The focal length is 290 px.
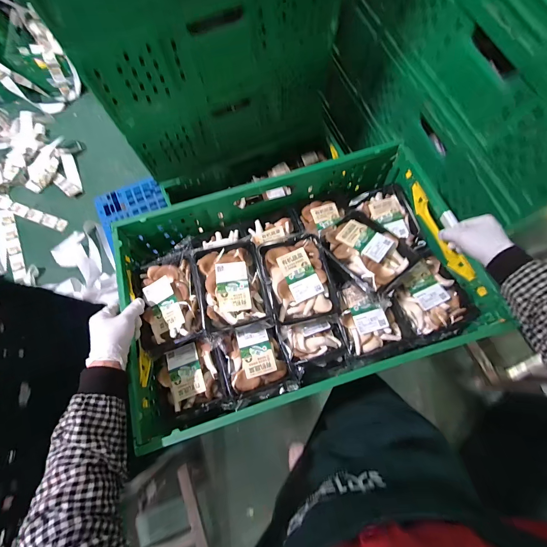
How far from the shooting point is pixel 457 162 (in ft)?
2.308

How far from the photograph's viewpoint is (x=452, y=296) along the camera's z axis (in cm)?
52.6

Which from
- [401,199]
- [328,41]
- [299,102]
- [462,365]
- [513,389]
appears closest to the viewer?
[401,199]

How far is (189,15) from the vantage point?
574mm

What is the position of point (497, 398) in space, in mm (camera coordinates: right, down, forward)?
(861, 481, 1105)

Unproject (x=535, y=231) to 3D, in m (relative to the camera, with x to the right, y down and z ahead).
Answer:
(1.302, -0.209, 1.427)

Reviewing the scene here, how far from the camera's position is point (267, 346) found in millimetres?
533

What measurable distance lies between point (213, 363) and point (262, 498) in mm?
960

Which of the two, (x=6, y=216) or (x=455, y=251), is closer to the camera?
(x=455, y=251)

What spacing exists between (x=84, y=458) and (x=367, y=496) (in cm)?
33.0

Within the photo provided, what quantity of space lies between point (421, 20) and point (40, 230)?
1.788 meters

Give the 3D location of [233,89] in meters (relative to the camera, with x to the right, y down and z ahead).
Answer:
(-0.103, -0.477, 0.747)

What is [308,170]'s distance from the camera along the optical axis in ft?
1.969

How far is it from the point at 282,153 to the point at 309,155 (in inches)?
4.09

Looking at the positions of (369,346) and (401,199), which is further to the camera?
(401,199)

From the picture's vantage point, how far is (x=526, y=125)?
525mm

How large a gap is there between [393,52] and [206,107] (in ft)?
1.670

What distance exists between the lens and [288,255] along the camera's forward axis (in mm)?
529

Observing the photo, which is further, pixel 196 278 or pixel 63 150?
pixel 63 150

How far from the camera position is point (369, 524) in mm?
267

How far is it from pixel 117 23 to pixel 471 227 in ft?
2.338

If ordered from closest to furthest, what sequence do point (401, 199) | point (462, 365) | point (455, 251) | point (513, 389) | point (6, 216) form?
point (455, 251) < point (401, 199) < point (513, 389) < point (462, 365) < point (6, 216)

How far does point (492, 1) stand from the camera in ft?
1.654
